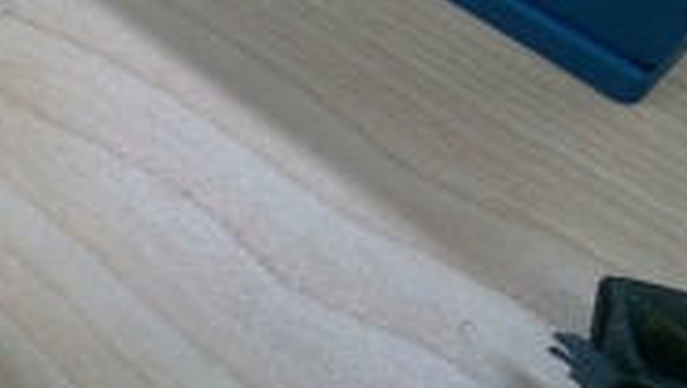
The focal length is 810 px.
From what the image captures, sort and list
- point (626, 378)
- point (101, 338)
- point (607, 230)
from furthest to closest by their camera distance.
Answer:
point (607, 230)
point (101, 338)
point (626, 378)

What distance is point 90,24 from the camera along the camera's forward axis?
5.30 inches

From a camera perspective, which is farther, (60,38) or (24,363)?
(60,38)

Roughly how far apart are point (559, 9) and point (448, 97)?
23 millimetres

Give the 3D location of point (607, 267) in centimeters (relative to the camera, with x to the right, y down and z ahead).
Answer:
(3.6, 1.1, 12.1)

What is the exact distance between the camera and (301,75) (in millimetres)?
134

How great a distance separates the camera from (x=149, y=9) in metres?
0.138

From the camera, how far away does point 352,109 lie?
0.132 metres

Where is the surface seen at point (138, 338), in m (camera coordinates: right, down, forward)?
(-0.027, 0.019, 0.104)

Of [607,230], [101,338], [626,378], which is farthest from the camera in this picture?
[607,230]

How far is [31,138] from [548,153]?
8.0 centimetres

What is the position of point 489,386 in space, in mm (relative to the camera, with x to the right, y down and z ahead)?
(19, 25, 108)

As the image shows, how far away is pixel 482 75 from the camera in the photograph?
139 mm

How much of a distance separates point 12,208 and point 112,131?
0.79 inches

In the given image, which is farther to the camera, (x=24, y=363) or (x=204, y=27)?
(x=204, y=27)

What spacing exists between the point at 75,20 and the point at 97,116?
0.072ft

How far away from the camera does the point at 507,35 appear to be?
0.144 metres

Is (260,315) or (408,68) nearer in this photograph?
(260,315)

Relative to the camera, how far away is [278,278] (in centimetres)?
11.2

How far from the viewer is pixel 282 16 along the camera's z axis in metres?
0.141

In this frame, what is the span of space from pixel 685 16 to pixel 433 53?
3.6 centimetres

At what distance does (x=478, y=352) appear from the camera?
111mm

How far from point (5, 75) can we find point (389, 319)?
73 mm
